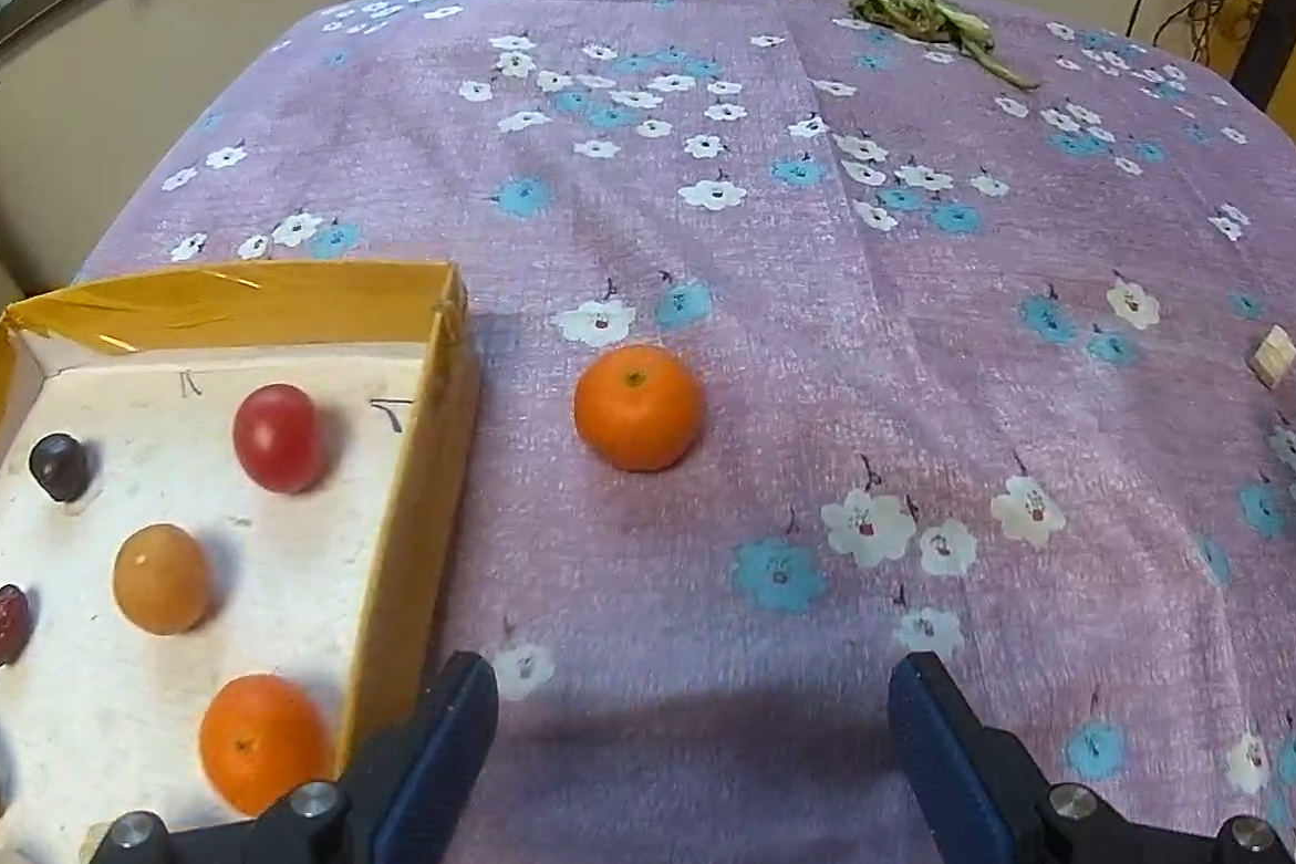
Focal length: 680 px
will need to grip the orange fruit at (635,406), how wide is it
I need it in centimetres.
It measures about 3.5 cm.

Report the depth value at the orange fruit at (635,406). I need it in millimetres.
About 177 mm from the camera.

